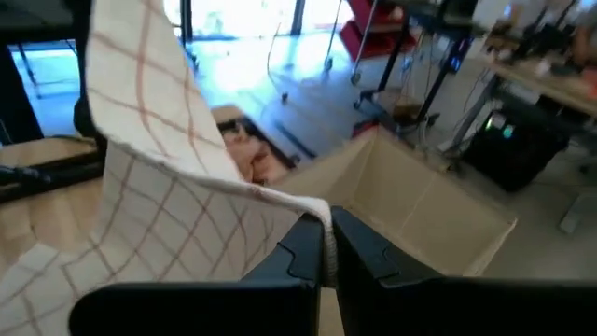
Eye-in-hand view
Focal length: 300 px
Farther one, the point at x=499, y=236 or the point at x=54, y=100? Between the point at x=499, y=236 and the point at x=54, y=100, the one lying at greater depth is the point at x=54, y=100.
which one closer to camera, the point at x=564, y=49 or the point at x=248, y=36? Depth-wise, of the point at x=564, y=49 and the point at x=248, y=36, the nearer is the point at x=564, y=49.
is the point at x=472, y=107 nearer to camera compared to the point at x=366, y=143 No.
What's the camera depth reading for the point at x=513, y=99? No need to be exact. The camera depth at the point at x=513, y=99 is 2.4 metres.
The point at x=564, y=49 to the point at x=248, y=36, how far? No need to be exact. A string stretched from the point at x=564, y=49 to the point at x=248, y=36 would measure 3.2 metres.
